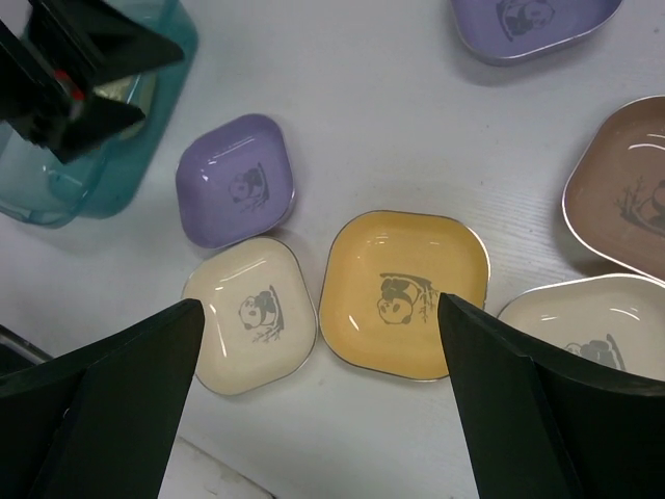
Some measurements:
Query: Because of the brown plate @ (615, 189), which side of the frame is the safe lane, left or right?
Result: Left.
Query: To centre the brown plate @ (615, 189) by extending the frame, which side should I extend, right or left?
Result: Right.
